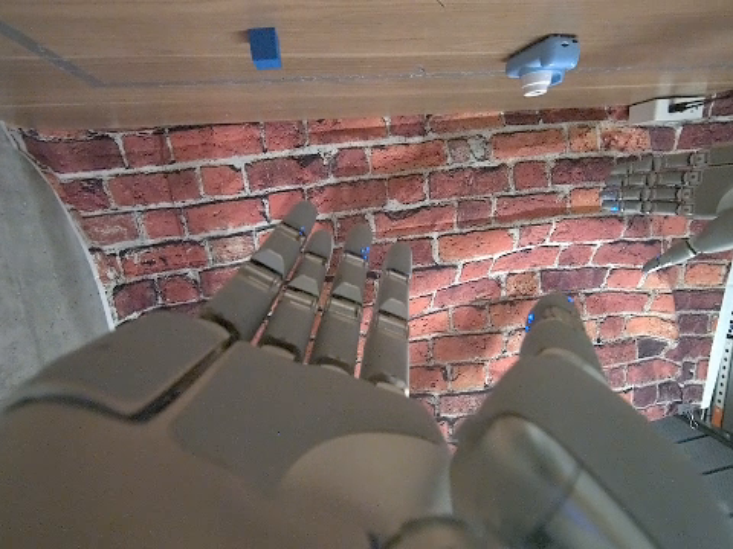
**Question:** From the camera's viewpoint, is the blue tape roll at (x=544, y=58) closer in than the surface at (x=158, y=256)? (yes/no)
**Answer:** yes

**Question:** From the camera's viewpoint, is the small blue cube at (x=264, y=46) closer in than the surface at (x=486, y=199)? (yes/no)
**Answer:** yes

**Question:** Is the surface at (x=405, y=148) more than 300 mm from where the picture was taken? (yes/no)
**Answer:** yes

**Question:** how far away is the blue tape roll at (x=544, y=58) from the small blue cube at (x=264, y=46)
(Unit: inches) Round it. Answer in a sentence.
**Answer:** The distance of the small blue cube at (x=264, y=46) from the blue tape roll at (x=544, y=58) is about 13 in.

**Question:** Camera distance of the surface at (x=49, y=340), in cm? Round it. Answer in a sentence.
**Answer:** Along the camera's viewing axis, the surface at (x=49, y=340) is 59 cm out.

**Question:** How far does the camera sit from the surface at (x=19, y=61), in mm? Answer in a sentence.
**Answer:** From where the picture was taken, the surface at (x=19, y=61) is about 353 mm away.

